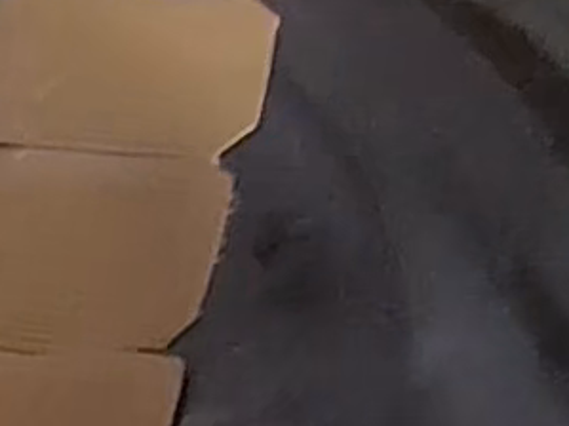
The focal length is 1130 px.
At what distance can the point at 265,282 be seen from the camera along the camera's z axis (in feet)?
2.238

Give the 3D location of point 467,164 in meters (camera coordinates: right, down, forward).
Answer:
(0.121, -0.032, 0.756)

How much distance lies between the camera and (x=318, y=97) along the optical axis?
31.47 inches

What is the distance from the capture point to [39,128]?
2.610 feet

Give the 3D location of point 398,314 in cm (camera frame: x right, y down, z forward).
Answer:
(6.6, 5.9, 66.5)

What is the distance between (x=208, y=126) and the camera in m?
0.781

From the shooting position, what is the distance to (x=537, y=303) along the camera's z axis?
66.2 centimetres

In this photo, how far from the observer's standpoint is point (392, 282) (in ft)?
2.246

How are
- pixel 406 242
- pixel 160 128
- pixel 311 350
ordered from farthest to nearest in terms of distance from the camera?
pixel 160 128, pixel 406 242, pixel 311 350

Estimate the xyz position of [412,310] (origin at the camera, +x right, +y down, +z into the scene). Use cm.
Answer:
(7.4, 5.7, 66.7)

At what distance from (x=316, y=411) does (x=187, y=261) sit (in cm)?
14.3

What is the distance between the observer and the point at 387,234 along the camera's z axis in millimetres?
712

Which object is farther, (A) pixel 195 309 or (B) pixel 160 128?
(B) pixel 160 128

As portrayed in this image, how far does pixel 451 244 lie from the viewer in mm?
706

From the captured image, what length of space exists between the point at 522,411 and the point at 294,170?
0.744 ft

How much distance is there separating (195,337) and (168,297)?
0.037 meters

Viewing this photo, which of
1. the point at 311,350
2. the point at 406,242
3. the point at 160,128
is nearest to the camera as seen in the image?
the point at 311,350

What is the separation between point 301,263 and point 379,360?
0.089 metres

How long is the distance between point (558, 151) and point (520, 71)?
0.293 ft

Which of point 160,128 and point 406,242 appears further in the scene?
point 160,128

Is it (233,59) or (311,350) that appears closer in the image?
(311,350)

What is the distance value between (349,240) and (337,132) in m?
0.101

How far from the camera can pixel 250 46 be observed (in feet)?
2.702
